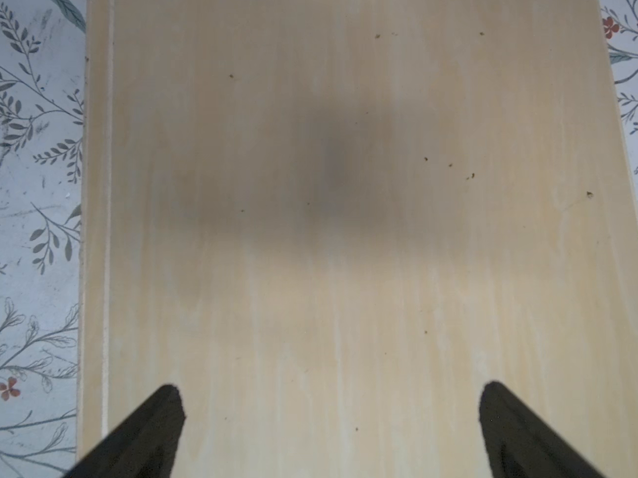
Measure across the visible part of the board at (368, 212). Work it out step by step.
Physical size ≈ 29.8 cm
Opposite edges: (82, 212), (636, 212)
Size in pixels = 636 − 82 = 554 px
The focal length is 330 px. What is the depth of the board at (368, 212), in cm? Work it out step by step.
Distance from the camera = focal length × physical size / size in pixels = 330 × 29.8 / 554 = 17.8 cm
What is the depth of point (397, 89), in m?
0.185
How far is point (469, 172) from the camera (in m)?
0.185
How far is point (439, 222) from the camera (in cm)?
17.9
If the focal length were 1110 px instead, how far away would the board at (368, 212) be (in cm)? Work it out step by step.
Distance from the camera = focal length × physical size / size in pixels = 1110 × 29.8 / 554 = 59.7 cm
